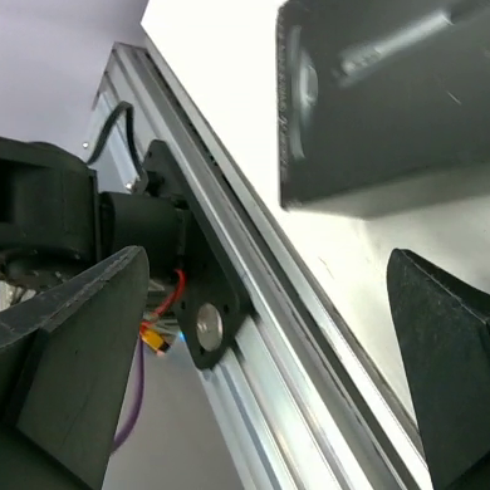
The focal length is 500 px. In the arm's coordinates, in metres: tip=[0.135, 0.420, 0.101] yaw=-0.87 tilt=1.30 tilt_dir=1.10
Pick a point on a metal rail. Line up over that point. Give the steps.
Metal rail: at (310, 417)
Going straight down, the gripper lands at: (445, 265)
Gap right in the image: about -0.087 m
Gap up in the image: about -0.075 m
Image right, in the arm's axes = (cos(yaw), sin(yaw)) = (cos(-0.87), sin(-0.87)) = (0.645, -0.764)
Image up, in the arm's axes = (-sin(yaw), cos(yaw)) = (0.764, 0.645)
Move = gap right * image right + gap up * image up = -0.087 * (0.645, -0.764) + (-0.075) * (0.764, 0.645) = (-0.113, 0.018) m
Goal = tip + move = (0.135, 0.420) + (-0.113, 0.018) = (0.022, 0.438) m
Length of the move = sqrt((-0.113)^2 + 0.018^2) = 0.114 m
Lined up before the move (within 0.02 m)? 0.114 >= 0.02, so no
